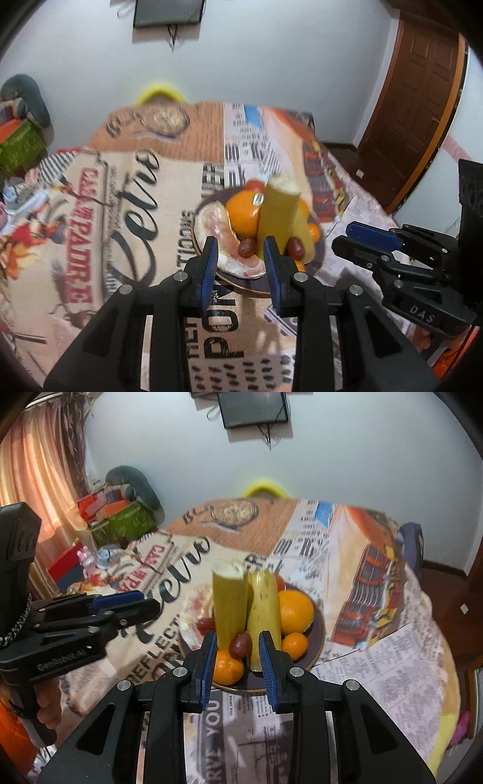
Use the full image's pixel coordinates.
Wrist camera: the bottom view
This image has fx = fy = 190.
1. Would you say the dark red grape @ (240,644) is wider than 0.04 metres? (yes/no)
no
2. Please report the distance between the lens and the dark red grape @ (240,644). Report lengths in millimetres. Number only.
176
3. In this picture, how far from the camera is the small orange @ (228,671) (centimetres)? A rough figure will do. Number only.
17
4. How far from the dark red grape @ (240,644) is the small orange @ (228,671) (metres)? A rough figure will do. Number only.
0.03
